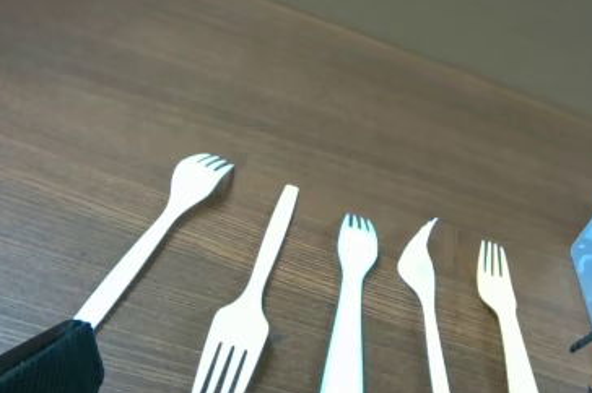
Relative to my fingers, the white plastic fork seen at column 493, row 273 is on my right.
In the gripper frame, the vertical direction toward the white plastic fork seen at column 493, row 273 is down.
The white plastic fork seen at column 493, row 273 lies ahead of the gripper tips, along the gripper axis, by 22 cm.
